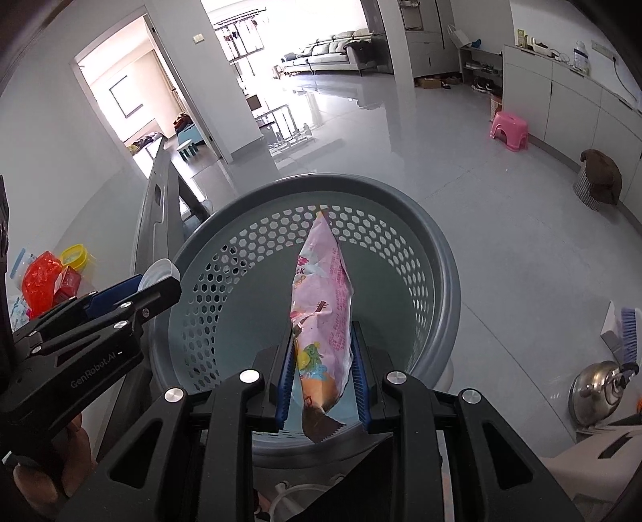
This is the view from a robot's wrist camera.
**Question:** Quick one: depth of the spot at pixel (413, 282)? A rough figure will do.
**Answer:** Roughly 22 centimeters from the viewpoint.

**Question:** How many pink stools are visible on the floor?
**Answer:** One stool

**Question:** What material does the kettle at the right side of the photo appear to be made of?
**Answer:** The kettle appears to be made of shiny metal.

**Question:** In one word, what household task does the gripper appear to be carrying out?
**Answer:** Tidying

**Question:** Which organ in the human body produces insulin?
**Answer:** The pancreas

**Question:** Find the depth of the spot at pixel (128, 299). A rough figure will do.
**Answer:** 11 centimeters.

